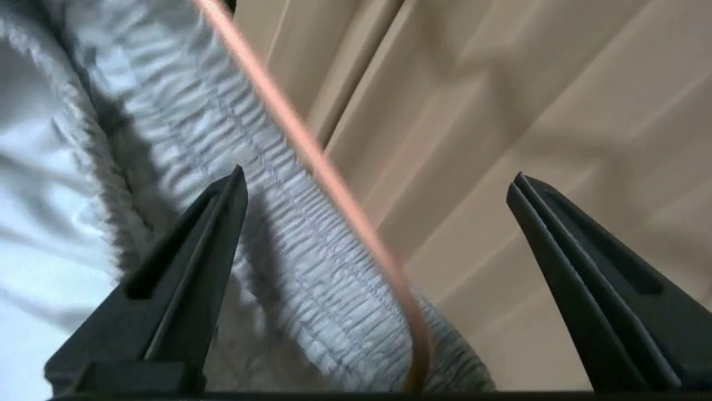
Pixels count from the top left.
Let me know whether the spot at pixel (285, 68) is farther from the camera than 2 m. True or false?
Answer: False
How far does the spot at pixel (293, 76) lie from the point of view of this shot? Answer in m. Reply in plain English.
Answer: I'd say 0.682 m.
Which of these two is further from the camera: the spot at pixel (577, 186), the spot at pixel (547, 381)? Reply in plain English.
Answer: the spot at pixel (547, 381)
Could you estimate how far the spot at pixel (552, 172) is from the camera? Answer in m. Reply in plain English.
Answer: 0.506 m, roughly.
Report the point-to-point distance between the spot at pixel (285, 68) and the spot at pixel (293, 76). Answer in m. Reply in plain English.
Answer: approx 0.020 m
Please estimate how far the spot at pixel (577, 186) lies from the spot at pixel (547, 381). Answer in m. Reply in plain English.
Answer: About 0.379 m, straight-line.
